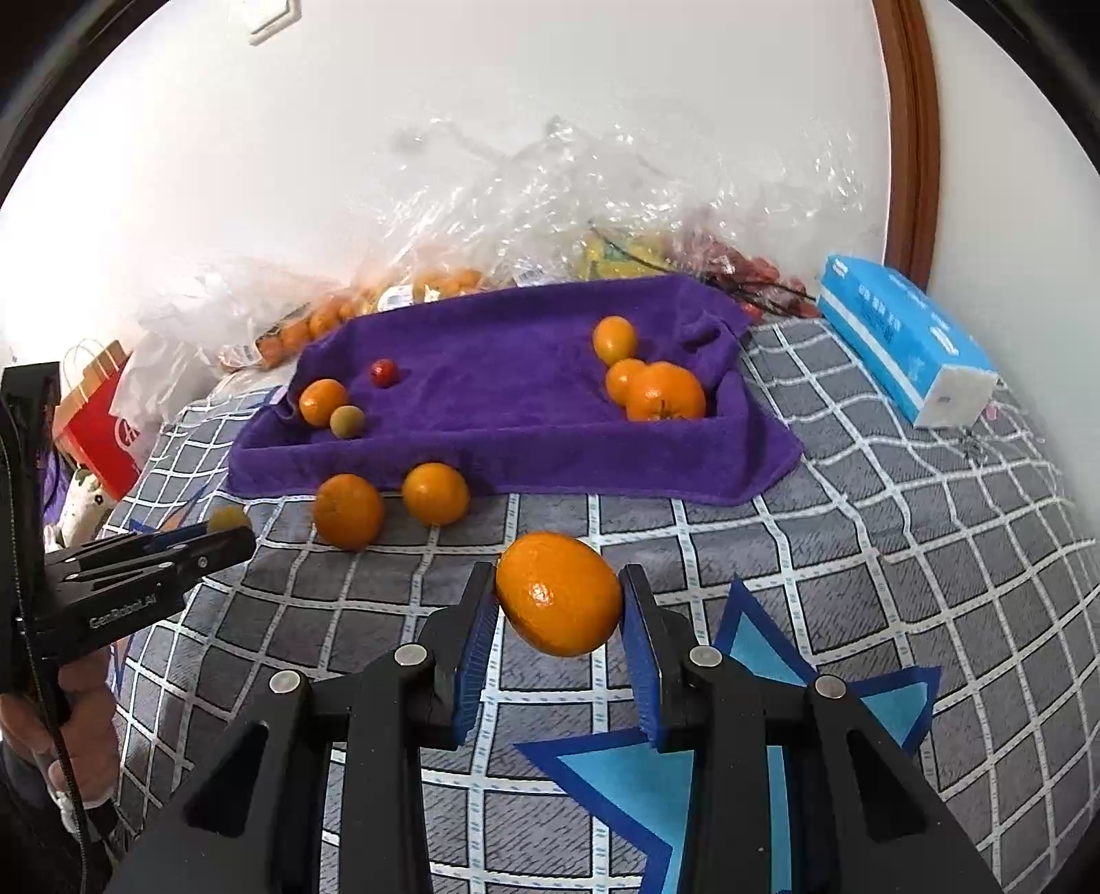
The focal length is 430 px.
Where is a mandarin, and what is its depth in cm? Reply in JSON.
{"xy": [559, 593], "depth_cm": 10.1}
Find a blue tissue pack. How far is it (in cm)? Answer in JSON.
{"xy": [901, 338], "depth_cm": 20.5}
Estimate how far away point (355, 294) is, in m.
0.459
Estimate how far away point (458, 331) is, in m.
0.368
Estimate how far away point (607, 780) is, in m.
0.116
